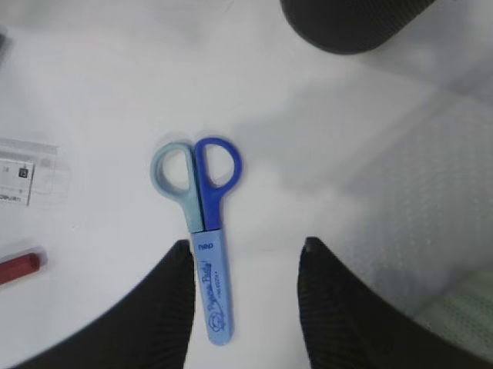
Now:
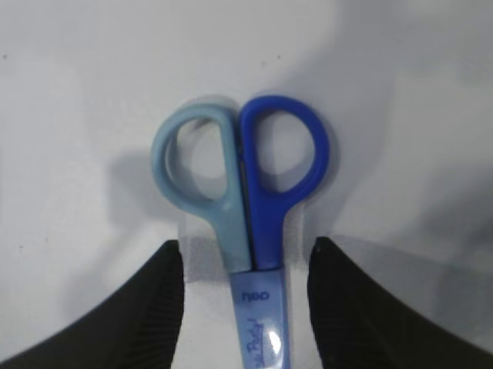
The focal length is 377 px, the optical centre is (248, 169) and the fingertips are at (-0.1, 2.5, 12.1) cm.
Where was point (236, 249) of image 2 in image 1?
[195, 219]
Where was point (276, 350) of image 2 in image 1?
[219, 280]
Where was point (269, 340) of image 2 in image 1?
[215, 274]
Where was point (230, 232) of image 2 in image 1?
[192, 209]
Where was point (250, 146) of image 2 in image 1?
[201, 164]
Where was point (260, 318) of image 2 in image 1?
[209, 260]
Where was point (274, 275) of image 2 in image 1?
[216, 233]
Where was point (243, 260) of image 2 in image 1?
[199, 225]
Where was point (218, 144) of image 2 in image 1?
[184, 163]
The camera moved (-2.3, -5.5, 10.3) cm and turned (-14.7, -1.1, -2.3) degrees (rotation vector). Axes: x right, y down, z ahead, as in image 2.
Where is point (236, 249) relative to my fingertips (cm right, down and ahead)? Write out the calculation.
Same point in image 1: (195, 219)
Lens distortion: small
With the camera's turn undone = (195, 219) rotated by (14.7, 1.1, 2.3) degrees = (202, 120)
Parallax in y = 120 − 249 = -129 px
Pixels from centre = 120 − 169 = -49 px
Depth = (focal length × move down − pixels from centre × move ahead) ÷ parallax = (377 × (-5.5) − (-49) × 10.3) ÷ (-129) = (-2073.5 − (-504.7)) ÷ (-129) = -1568.8 ÷ (-129) = 12.2 cm
Right of the camera = (x − centre x) × depth ÷ focal length = (236 − 248) × 12.2 ÷ 377 = -0.4 cm
Down from the camera = (y − centre y) × depth ÷ focal length = (249 − 169) × 12.2 ÷ 377 = 2.6 cm
Offset = (right, down, depth) − fingertips = (-0.4, 2.6, 12.2) − (-0.1, 2.5, 12.1) = (-0.3, 0.1, 0.1) cm
Between the fingers? yes
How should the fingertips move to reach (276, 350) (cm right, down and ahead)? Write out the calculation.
Same point in image 1: (219, 280)
Lens distortion: small
With the camera's turn undone = (219, 280) rotated by (14.7, 1.1, 2.3) degrees = (225, 179)
Parallax in y = 179 − 350 = -171 px
Pixels from centre = 179 − 169 = 10 px
Depth = (focal length × move down − pixels from centre × move ahead) ÷ parallax = (377 × (-5.5) − 10 × 10.3) ÷ (-171) = (-2073.5 − 103) ÷ (-171) = -2176.5 ÷ (-171) = 12.7 cm
Right of the camera = (x − centre x) × depth ÷ focal length = (276 − 248) × 12.7 ÷ 377 = 0.9 cm
Down from the camera = (y − centre y) × depth ÷ focal length = (350 − 169) × 12.7 ÷ 377 = 6.1 cm
Offset = (right, down, depth) − fingertips = (0.9, 6.1, 12.7) − (-0.1, 2.5, 12.1) = (1.0, 3.6, 0.6) cm
Between the fingers? no
